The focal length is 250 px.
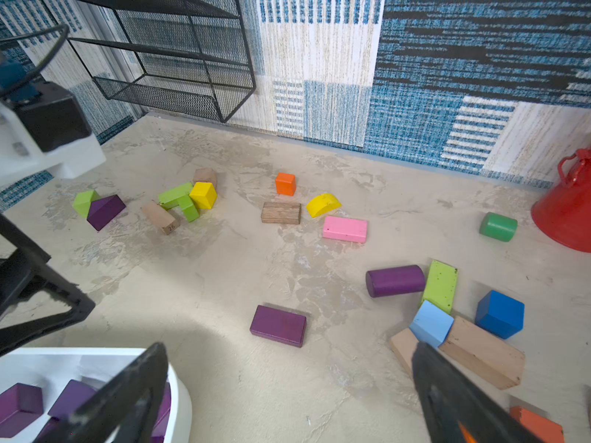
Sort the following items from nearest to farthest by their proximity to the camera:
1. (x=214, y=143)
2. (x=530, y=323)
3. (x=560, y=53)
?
(x=530, y=323), (x=560, y=53), (x=214, y=143)

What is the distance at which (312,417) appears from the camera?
0.785 ft

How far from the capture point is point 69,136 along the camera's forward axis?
5.86 inches

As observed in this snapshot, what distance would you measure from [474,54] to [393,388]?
1.369 feet

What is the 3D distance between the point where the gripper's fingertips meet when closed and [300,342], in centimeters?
18.8

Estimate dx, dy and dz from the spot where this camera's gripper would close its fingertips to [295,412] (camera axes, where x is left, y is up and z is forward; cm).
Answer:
(-0.1, -12.3, 14.7)

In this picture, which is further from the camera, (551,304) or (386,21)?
(386,21)

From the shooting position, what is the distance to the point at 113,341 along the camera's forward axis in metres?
0.295

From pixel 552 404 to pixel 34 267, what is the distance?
413 millimetres

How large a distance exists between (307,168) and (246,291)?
24.4cm

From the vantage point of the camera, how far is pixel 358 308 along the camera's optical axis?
0.987 feet

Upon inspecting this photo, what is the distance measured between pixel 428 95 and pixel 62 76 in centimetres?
76.3

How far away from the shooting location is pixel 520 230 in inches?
13.86

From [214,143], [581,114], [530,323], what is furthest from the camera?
[214,143]

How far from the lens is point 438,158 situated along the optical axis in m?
0.468

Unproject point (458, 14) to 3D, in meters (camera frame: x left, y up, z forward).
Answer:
(-0.216, 0.257, 0.334)

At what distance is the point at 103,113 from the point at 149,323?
60.4 centimetres

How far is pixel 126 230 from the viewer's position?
405 millimetres

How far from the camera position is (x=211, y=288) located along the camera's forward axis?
1.082ft

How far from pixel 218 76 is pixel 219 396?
0.538m

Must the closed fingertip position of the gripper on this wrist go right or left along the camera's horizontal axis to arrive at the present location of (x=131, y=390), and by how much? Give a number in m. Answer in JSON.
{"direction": "left", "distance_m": 0.048}

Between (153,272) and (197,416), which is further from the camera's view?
(153,272)

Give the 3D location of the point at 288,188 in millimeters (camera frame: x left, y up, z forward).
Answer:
(13, 51, 415)

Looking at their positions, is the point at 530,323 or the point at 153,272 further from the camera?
the point at 153,272

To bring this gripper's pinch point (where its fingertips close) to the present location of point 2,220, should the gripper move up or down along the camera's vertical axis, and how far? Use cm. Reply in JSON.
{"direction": "up", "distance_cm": 5.0}

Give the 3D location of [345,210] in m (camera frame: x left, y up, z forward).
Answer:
(-0.079, 0.016, 0.397)

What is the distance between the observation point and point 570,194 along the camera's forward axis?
0.311m
